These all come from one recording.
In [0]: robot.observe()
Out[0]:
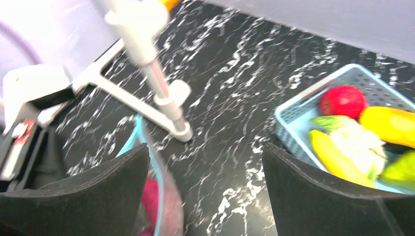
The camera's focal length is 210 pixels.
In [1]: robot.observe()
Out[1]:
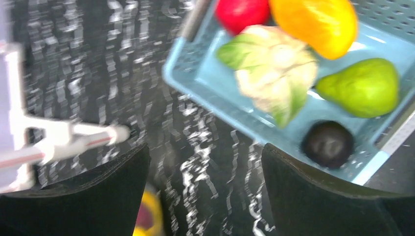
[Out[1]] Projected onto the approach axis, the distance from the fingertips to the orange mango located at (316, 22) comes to 15.0 centimetres.
